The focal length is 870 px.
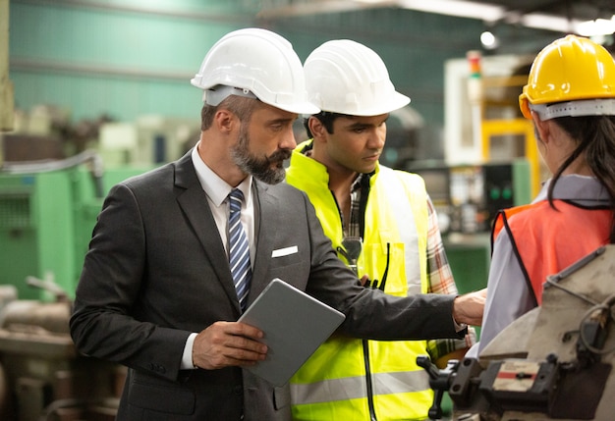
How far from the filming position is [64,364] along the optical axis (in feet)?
13.6

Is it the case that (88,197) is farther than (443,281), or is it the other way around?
(88,197)

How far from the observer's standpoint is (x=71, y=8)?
12031 mm

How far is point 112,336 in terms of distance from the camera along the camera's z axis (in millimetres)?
1981

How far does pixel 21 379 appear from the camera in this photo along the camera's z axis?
4.40 metres

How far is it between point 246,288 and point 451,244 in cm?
337

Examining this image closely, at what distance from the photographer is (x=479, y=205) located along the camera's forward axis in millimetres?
5668

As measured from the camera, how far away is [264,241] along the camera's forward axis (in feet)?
6.97

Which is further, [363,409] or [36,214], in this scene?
[36,214]

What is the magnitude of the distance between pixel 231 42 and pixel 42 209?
3090 millimetres

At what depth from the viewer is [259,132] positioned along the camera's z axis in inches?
84.5

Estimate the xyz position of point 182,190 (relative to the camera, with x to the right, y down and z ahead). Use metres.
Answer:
(-0.30, -0.05, 2.11)

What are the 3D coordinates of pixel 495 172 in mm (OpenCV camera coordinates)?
(1215, -248, 5645)

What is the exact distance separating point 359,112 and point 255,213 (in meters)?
0.47

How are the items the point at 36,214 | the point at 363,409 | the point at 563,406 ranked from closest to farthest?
the point at 563,406 → the point at 363,409 → the point at 36,214

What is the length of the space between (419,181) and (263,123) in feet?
1.94

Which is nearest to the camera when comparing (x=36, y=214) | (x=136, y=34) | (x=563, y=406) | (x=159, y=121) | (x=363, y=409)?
(x=563, y=406)

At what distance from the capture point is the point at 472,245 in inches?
208

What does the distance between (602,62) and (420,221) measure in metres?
0.89

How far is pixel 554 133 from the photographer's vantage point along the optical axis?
162 cm

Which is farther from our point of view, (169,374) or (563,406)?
(169,374)

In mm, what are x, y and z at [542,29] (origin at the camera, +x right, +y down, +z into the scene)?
(4101, -3150, 15227)

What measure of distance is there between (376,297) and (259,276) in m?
0.35
